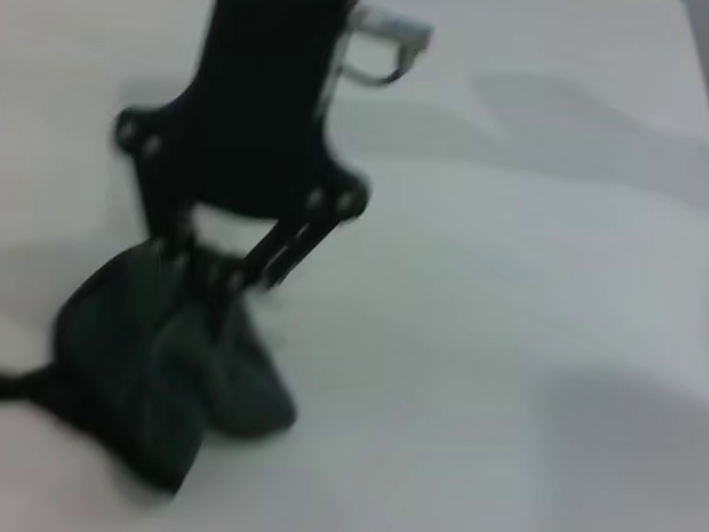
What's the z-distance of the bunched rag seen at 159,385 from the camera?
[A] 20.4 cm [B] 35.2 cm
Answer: B
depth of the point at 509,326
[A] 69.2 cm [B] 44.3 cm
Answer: B
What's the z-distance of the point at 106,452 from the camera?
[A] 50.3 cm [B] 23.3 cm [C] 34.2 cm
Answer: C
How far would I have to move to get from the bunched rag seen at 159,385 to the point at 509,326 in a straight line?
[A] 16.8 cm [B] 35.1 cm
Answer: A
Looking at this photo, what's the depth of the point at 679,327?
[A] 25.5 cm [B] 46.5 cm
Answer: B
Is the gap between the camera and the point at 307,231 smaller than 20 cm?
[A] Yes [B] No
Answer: B
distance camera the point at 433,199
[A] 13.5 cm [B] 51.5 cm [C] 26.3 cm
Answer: B
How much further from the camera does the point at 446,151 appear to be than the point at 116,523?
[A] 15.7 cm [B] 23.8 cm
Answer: B
